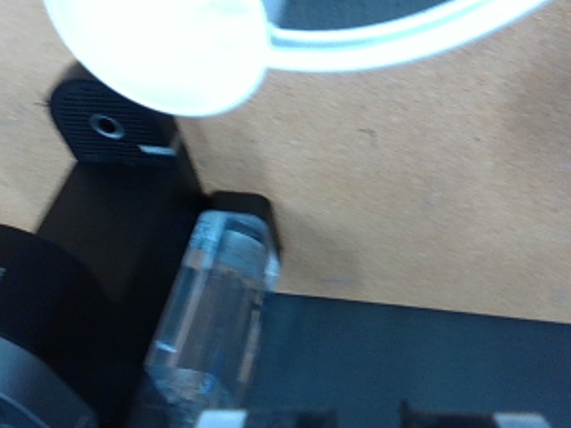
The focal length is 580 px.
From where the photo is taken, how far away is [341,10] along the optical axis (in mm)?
258

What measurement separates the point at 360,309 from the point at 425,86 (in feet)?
1.23

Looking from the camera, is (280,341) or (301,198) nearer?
(301,198)

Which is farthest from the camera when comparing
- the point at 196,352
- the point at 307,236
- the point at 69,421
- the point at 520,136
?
the point at 307,236

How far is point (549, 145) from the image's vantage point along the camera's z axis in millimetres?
512

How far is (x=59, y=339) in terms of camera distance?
0.43 metres

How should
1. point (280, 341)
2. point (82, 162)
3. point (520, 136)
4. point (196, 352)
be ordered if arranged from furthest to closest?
1. point (280, 341)
2. point (82, 162)
3. point (196, 352)
4. point (520, 136)

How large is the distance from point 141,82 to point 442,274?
0.55 metres

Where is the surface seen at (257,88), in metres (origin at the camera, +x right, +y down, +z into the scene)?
(-0.025, -0.116, 0.536)

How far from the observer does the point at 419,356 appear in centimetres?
73.3

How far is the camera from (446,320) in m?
0.75

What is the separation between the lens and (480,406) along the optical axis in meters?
0.69

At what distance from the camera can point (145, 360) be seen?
554mm

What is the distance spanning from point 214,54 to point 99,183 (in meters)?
0.41

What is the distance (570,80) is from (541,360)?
382 mm

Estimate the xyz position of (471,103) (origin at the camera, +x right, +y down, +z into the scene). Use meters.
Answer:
(0.160, -0.095, 0.497)

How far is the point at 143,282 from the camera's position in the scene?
1.785 ft

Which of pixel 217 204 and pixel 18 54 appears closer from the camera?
pixel 18 54

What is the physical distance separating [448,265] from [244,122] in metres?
0.30

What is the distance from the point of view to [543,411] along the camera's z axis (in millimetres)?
669

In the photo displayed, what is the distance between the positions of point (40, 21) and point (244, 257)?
30.0cm

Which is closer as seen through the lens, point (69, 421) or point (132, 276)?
point (69, 421)

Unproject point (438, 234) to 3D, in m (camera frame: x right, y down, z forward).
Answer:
(0.170, 0.023, 0.642)
